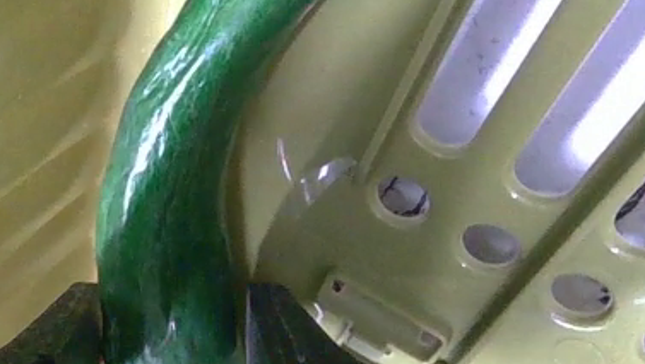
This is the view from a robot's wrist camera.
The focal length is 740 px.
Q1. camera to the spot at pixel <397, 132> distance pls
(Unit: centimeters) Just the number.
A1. 11.8

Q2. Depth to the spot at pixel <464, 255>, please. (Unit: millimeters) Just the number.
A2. 128

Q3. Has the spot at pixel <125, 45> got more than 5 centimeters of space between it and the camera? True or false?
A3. true

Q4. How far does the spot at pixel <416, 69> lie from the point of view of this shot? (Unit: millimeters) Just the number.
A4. 110

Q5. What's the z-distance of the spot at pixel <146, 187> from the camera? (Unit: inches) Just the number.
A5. 4.6

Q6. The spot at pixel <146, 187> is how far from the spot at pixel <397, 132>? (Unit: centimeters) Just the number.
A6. 4.0

